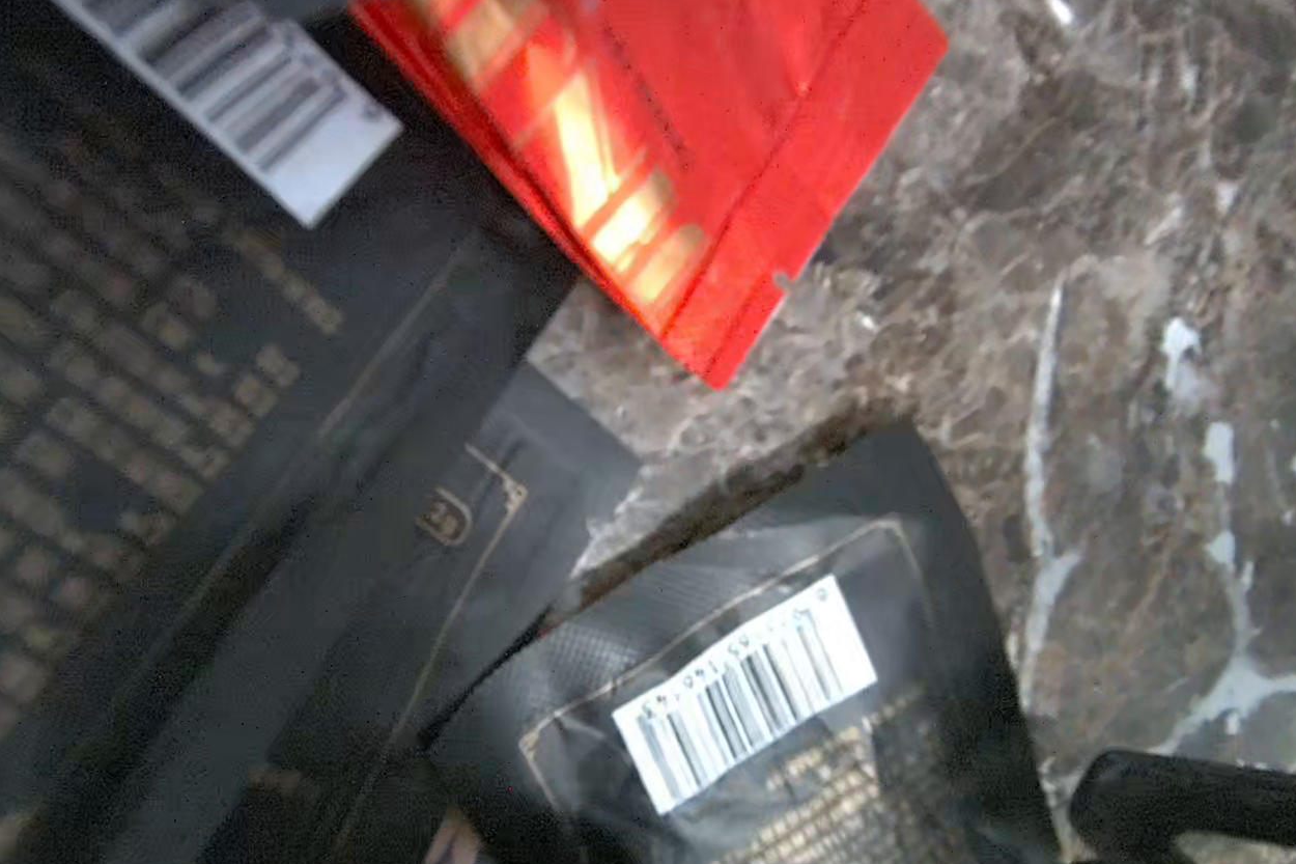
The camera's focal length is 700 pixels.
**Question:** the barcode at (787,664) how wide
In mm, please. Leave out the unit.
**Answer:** 15

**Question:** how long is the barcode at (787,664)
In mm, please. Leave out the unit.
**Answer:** 34

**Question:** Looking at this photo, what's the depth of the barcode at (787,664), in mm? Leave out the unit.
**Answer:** 92

